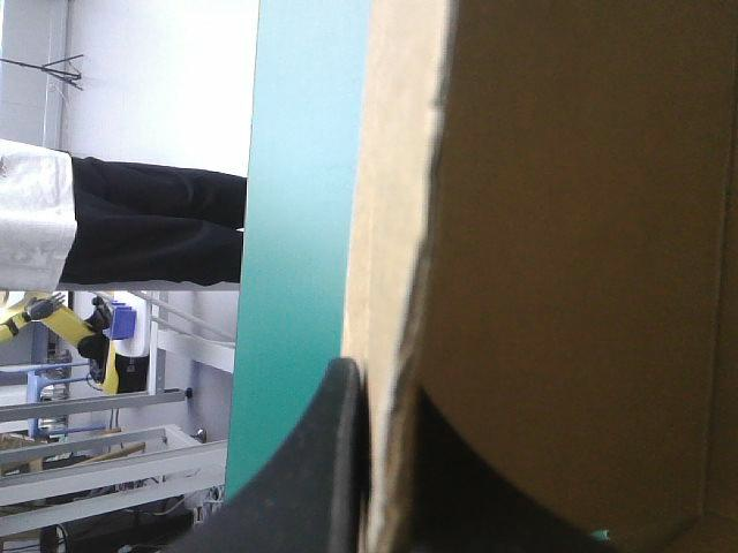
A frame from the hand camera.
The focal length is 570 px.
- Let me know the depth of pixel x=358, y=429. I need it in m. Format: JSON
- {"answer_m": 0.091}
- Compare pixel x=328, y=103 with pixel x=47, y=131: which one is closer to the camera? Format: JSON
- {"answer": "pixel x=328, y=103"}
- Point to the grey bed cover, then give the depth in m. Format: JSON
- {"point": null, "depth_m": null}
- depth of the teal-green cover @ x=300, y=173
I need it in m. Format: JSON
- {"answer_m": 0.499}
